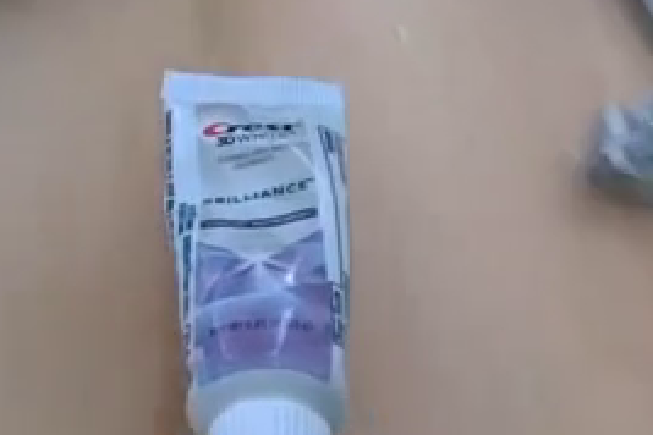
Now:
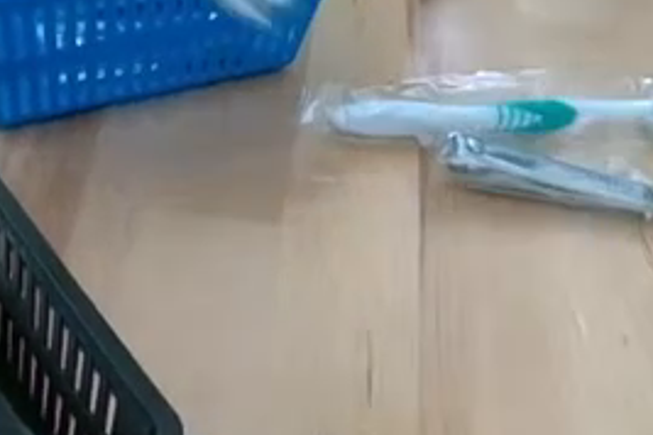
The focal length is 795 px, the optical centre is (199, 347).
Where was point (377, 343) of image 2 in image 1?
[147, 104]
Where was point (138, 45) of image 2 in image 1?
out of view
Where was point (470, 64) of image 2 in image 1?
out of view
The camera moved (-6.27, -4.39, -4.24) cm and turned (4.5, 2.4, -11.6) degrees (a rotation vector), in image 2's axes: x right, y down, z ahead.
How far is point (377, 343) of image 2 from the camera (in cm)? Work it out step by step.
In image 1: (147, 104)
Lens distortion: small
Corrected for the turn = (147, 104) rotated by (-4.5, -2.4, 11.6) degrees = (158, 161)
Disparity in x = 158 - 377 = -219 px
Pixels from centre = 158 - 199 = -41 px
Depth = (focal length × move right - pixels from centre × move ahead) / disparity = (795 × (-6.27) - (-41) × (-4.24)) / (-219) = (-4984.65 - 173.84) / (-219) = -5158.49 / (-219) = 23.6 cm
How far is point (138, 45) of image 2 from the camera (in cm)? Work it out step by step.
In image 1: out of view, so can't triangulate
Depth by eye ≈ 27.7 cm
